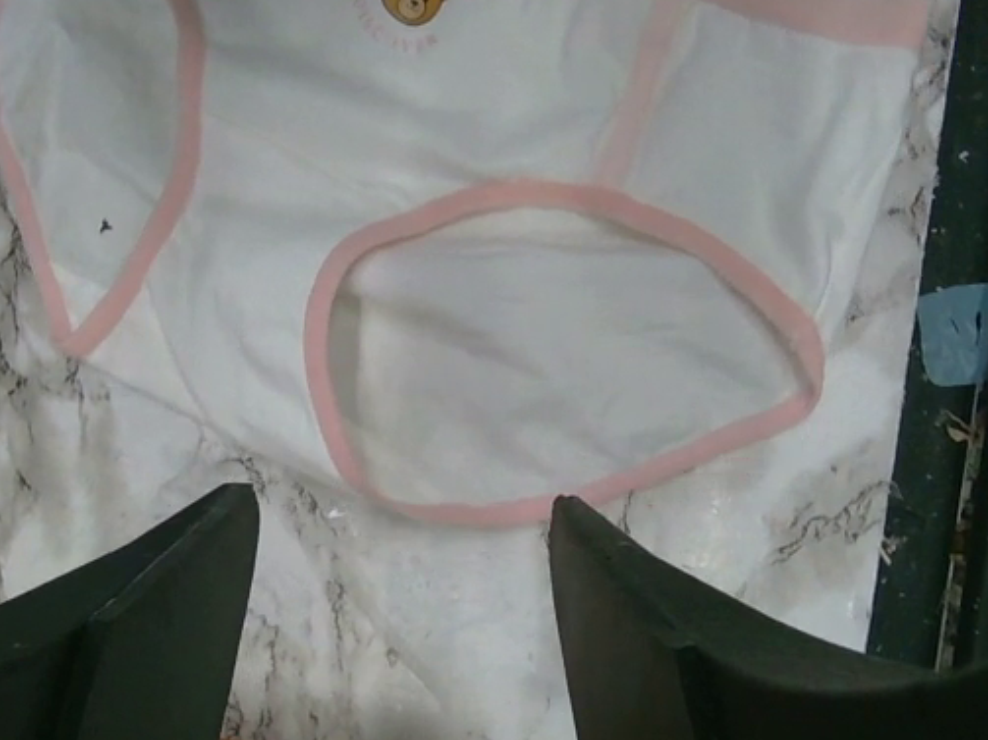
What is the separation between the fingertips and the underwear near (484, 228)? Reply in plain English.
From the fingertips, the distance to the underwear near (484, 228) comes to 13.0 centimetres.
